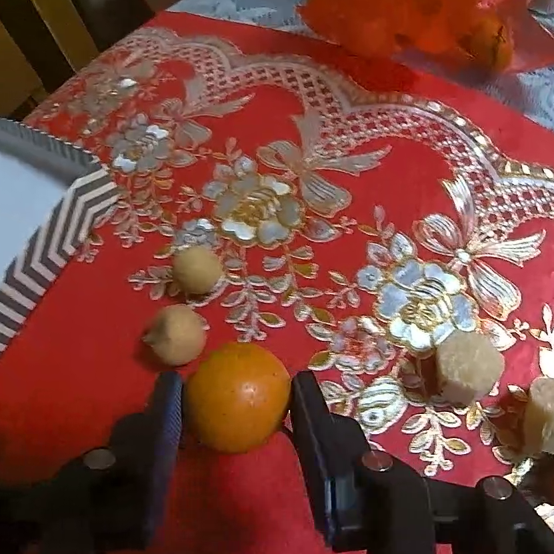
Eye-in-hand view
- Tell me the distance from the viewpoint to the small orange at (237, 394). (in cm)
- 10.6 cm.
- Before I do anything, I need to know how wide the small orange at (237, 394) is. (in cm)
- 2.8 cm.
